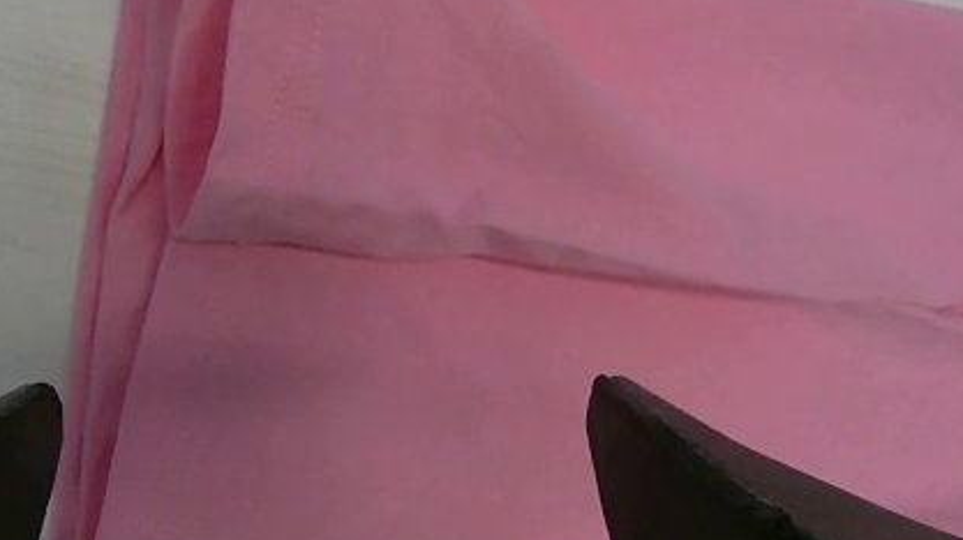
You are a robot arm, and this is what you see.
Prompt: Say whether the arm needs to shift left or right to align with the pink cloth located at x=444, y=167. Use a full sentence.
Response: With respect to the fingers, the pink cloth located at x=444, y=167 is located on the right.

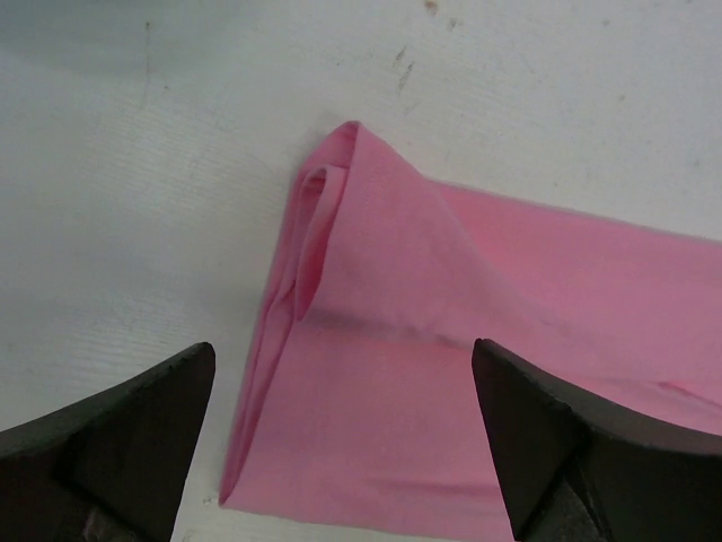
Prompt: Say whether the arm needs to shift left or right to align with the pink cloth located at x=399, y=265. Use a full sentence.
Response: With respect to the fingers, the pink cloth located at x=399, y=265 is located on the right.

